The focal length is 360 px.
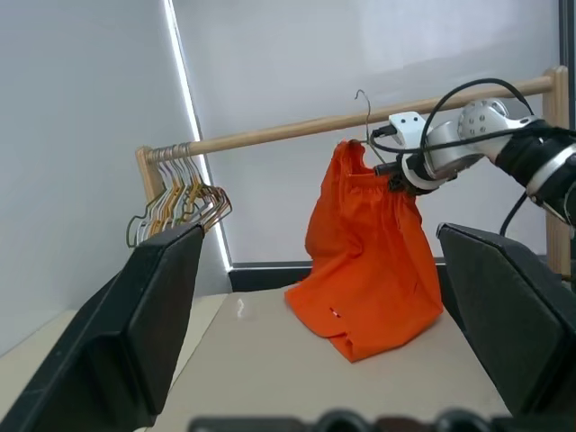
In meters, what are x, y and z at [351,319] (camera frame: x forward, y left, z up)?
(0.538, -0.096, -0.156)

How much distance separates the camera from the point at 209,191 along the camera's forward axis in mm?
830

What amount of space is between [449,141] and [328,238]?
282 millimetres

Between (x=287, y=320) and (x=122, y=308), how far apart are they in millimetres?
546

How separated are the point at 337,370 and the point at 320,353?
0.047m

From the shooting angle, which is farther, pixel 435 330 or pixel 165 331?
pixel 435 330

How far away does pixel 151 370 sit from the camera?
6.9cm

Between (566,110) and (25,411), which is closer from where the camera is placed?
(25,411)

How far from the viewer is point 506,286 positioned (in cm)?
7.5

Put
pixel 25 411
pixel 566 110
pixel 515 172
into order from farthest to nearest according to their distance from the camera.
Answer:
1. pixel 566 110
2. pixel 515 172
3. pixel 25 411

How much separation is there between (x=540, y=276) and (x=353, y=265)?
1.832ft

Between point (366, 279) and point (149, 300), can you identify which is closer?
point (149, 300)

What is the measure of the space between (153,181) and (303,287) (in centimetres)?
39.2

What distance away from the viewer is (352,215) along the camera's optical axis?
22.65 inches

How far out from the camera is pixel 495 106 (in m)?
0.373

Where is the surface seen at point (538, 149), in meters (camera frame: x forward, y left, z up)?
(0.337, -0.241, 0.065)

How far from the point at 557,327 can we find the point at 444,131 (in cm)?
39.7

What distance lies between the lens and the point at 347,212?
577 millimetres

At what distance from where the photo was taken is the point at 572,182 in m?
0.320

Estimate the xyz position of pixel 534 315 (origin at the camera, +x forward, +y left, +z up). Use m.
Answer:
(0.066, -0.047, -0.019)

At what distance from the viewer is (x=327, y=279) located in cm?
64.1

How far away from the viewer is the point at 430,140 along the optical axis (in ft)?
1.403

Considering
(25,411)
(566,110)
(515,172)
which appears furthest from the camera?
(566,110)
